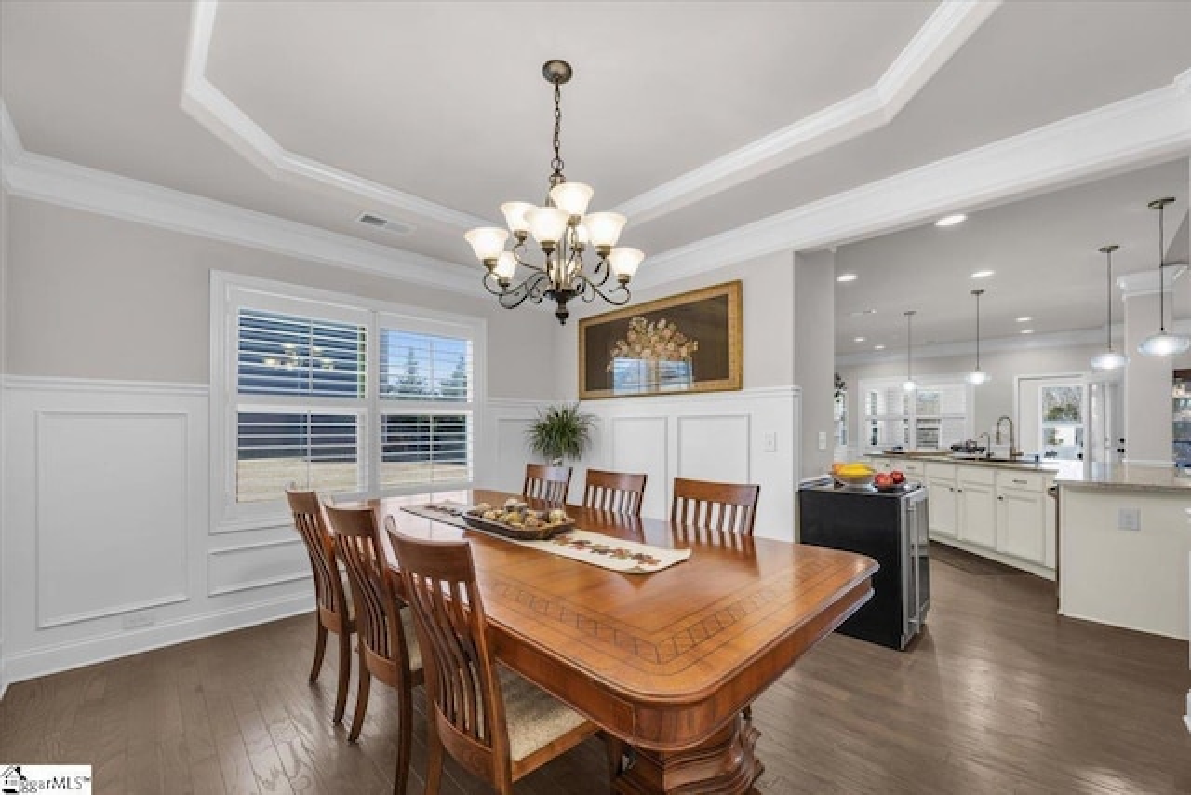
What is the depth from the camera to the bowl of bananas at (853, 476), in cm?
322.0
